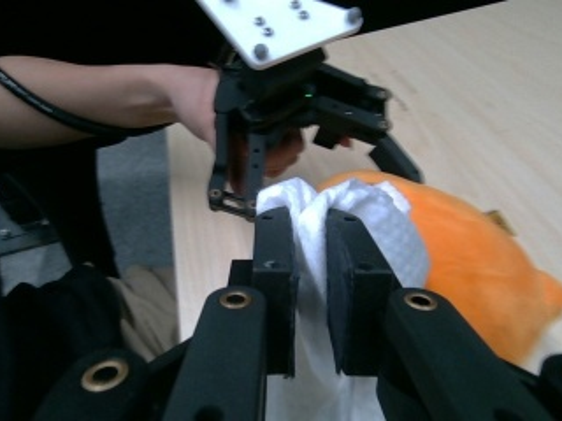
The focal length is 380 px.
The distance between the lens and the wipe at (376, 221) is 4.5 in.
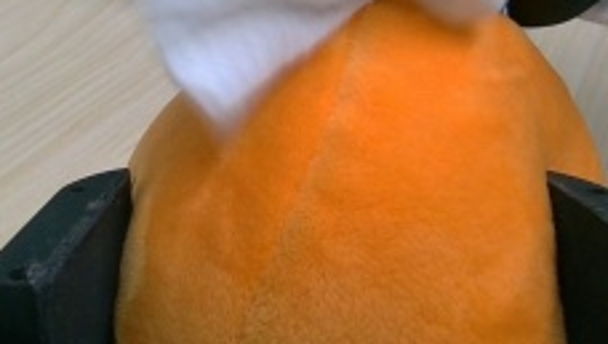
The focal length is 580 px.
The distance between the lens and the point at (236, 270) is 2.9 in.
